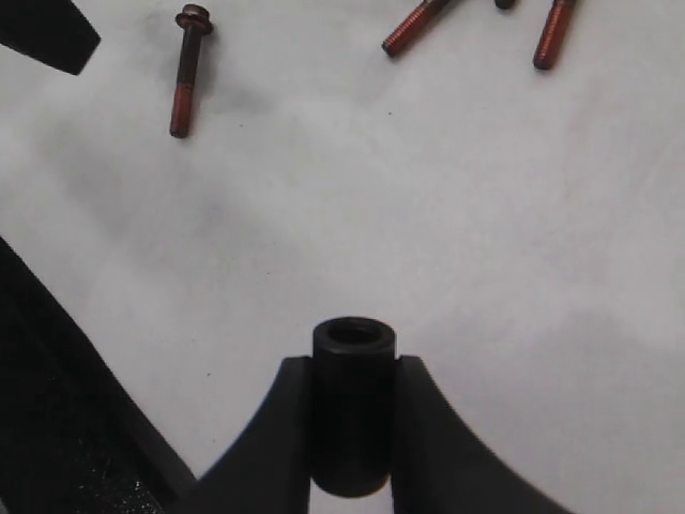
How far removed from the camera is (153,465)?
0.251 m

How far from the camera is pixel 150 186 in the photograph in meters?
0.291

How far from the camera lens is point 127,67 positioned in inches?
12.41

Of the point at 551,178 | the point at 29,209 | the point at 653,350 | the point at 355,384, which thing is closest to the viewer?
the point at 355,384

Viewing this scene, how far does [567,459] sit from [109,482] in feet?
0.682

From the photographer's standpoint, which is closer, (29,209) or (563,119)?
(563,119)

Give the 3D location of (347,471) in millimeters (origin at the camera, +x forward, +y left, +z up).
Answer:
(106, 0, -48)

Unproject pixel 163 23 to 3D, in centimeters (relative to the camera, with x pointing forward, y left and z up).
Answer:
(31.5, 11.1, 12.6)

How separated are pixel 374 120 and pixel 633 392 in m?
0.163

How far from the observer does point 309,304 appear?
249mm

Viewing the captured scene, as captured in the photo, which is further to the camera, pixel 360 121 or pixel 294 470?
pixel 360 121

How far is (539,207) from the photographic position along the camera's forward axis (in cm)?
23.0

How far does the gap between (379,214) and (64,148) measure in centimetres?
20.0

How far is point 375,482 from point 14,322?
0.865ft

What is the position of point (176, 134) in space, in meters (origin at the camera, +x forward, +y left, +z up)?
(0.288, 0.094, 0.055)

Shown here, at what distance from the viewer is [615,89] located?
232 millimetres

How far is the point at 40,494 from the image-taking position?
261 millimetres

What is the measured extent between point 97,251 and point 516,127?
0.229 metres

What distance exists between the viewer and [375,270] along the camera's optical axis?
0.800 ft

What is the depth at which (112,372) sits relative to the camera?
0.272m

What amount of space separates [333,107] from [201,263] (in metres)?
0.105

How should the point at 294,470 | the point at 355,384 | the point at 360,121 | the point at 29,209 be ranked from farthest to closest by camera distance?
the point at 29,209, the point at 360,121, the point at 355,384, the point at 294,470
